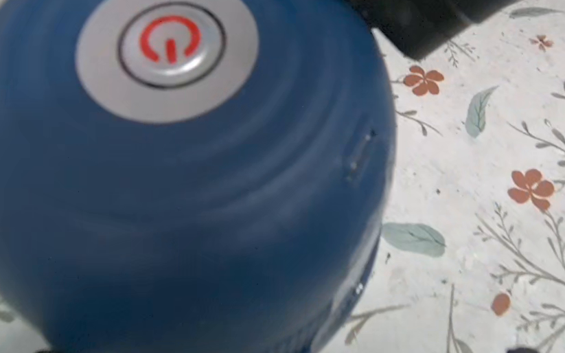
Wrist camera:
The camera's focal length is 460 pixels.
- Estimate the real-world distance between pixel x=552, y=151 and pixel x=424, y=330. In cm, please.
- The distance from pixel x=552, y=151 to pixel x=424, y=330 is 9.8 centimeters.
- Find the distance between pixel x=248, y=97 and the camera. In cm, please.
- The camera's distance to pixel x=248, y=97 comes out to 7.6 centimeters.
- I'd like to know the distance between pixel x=149, y=46 and pixel x=71, y=98. In cm, please.
- Pixel x=71, y=98 lies at a distance from pixel x=149, y=46 of about 1.5 centimeters.
- how far pixel x=396, y=9 from pixel x=248, y=97
In cm, please.
- The segment joining pixel x=396, y=9 and pixel x=248, y=97 has a length of 3.5 centimeters.
- Could you estimate how far pixel x=396, y=9 is from the camera, in cm?
- The distance from the camera to pixel x=396, y=9 is 8.6 centimeters.
- Given 10 centimeters, is pixel x=442, y=189 nearer the camera than that?
- no
- How far is pixel x=424, y=330 from me, looking through this camera, in cm?
- The photo places pixel x=424, y=330 at a depth of 16.9 centimeters.
